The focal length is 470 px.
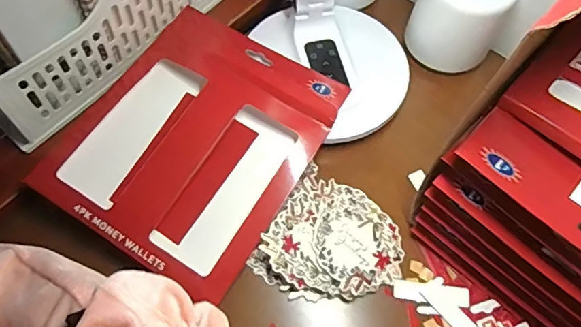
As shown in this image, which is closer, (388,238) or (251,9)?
(388,238)

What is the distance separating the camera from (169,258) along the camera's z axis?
0.375 metres

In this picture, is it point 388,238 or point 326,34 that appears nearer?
point 388,238

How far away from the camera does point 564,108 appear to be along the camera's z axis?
0.314 meters

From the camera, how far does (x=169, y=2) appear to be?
44.8 centimetres

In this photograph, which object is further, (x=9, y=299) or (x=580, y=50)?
(x=580, y=50)

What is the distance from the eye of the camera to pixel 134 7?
0.410 metres

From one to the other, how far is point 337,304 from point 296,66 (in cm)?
22.4

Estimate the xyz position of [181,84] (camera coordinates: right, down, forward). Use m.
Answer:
(-0.103, -0.075, 0.434)

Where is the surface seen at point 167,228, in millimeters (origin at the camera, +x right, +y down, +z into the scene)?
(-103, 54, 385)

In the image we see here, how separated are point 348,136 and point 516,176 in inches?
6.44

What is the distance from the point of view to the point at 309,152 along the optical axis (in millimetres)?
405

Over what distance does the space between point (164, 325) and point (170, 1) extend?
331 mm

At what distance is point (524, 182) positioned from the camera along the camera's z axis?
30.4cm

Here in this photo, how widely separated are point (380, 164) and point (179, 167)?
0.624ft

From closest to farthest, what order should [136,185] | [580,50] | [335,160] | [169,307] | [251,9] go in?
1. [169,307]
2. [580,50]
3. [136,185]
4. [335,160]
5. [251,9]

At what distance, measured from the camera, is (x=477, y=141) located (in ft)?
1.016

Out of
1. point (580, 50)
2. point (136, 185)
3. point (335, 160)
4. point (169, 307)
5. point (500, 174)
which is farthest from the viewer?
point (335, 160)

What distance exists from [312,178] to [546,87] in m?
0.197

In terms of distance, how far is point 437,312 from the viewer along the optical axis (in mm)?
384

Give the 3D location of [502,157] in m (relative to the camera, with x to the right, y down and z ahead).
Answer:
(0.135, -0.004, 0.306)

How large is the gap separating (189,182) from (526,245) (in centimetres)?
26.3

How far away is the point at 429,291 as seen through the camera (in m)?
0.391
